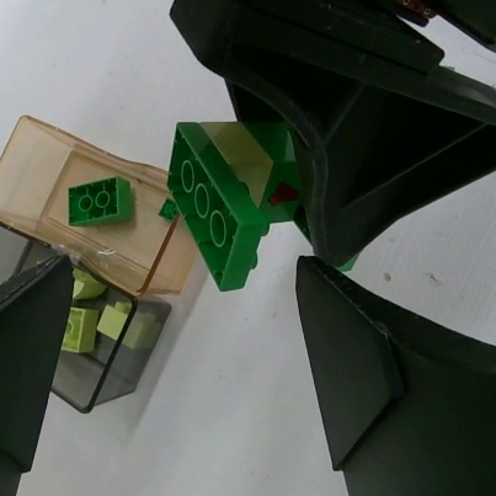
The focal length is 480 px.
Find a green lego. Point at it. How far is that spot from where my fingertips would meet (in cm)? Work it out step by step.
Where the fingertips would meet: at (180, 266), depth ≈ 14.9 cm
Green lego: at (104, 201), depth ≈ 38.1 cm
Ahead = object depth - fingertip depth = 38.1 - 14.9 = 23.2 cm
Right of the fingertips ≈ -6.9 cm
Down from the fingertips ≈ -2.6 cm
Distance = sqrt(ahead^2 + right^2 + down^2) = sqrt(23.2^2 + (-6.9)^2 + (-2.6)^2) = 24.3 cm
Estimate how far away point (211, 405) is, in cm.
33.5
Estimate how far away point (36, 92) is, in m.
0.455
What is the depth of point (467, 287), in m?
0.294
